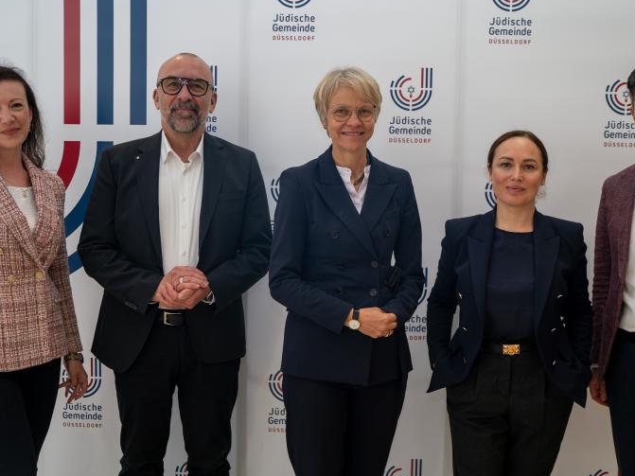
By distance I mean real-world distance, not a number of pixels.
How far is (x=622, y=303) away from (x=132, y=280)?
1933 millimetres

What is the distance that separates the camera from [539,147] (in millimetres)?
2404

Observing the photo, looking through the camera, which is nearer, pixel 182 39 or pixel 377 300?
pixel 377 300

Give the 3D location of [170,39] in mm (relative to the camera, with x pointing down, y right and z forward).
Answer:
(-1029, -759, 3237)

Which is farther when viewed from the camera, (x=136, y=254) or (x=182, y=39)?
(x=182, y=39)

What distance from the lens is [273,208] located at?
3298 mm

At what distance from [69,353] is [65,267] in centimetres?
36

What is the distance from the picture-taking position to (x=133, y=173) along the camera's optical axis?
2.70 metres

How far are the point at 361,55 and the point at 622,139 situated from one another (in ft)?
4.66

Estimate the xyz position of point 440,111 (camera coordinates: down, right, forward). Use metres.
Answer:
(-0.66, 0.64, 3.22)

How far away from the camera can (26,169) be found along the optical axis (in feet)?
8.25

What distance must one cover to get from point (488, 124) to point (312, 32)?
3.37 ft

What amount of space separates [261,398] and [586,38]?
253cm

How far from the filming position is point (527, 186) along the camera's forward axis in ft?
7.76

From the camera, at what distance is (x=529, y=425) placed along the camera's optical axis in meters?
2.27

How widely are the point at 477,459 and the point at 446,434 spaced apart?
3.24 ft

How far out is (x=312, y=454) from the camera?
2.29 meters

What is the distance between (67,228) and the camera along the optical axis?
3.33 m

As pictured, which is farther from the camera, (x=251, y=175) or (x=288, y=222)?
(x=251, y=175)

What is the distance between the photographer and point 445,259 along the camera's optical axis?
8.27 feet

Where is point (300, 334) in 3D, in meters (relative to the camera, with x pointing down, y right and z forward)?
(0.37, -0.06, 2.37)
